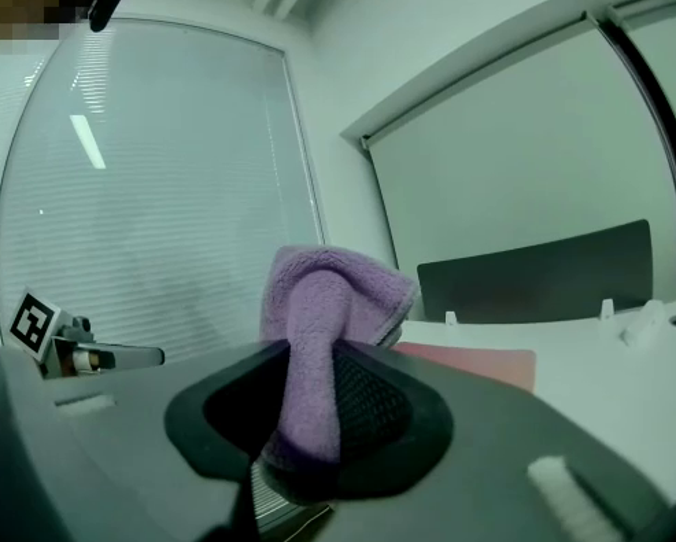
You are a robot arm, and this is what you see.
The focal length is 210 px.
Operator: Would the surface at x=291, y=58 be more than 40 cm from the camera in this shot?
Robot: Yes
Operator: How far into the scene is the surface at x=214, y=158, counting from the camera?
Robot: 60.0 cm
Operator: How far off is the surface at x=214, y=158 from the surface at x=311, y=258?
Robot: 75.5 cm
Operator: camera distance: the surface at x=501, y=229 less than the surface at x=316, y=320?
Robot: No
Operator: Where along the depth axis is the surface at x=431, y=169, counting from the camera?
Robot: 87.4 cm
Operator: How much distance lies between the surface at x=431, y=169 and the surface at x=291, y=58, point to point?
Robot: 103.2 cm
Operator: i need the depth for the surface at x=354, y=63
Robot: 82.6 cm
